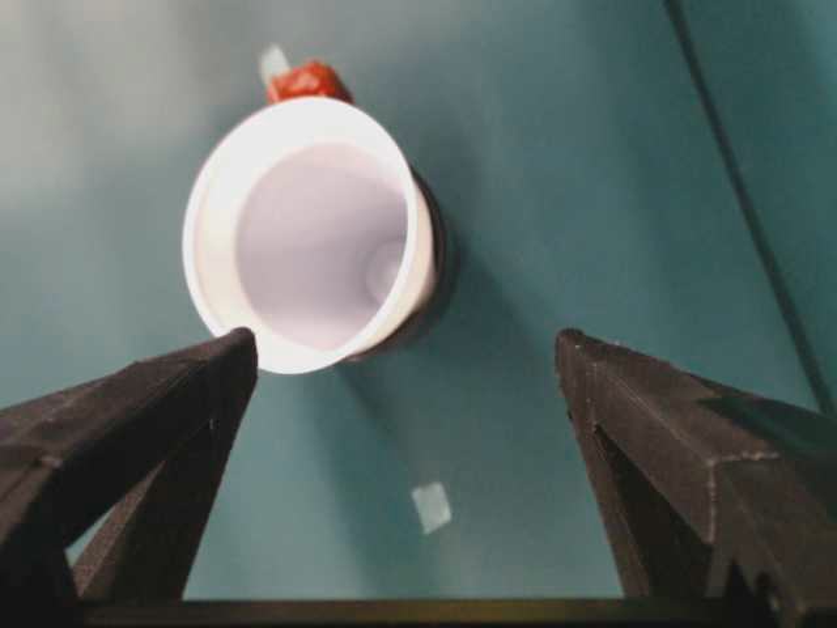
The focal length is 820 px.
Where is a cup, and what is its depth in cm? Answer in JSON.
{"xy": [306, 234], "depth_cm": 29.4}
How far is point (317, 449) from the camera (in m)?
0.333
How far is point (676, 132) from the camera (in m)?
0.317
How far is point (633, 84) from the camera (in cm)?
31.8
